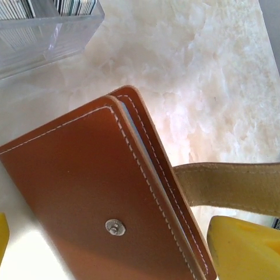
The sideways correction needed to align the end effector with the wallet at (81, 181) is 1.1 centimeters to the left.
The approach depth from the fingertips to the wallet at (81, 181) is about 0.7 centimeters.
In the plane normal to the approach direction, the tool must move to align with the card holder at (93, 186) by 0.6 centimeters to the left and 1.6 centimeters up.
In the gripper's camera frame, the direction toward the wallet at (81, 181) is up.
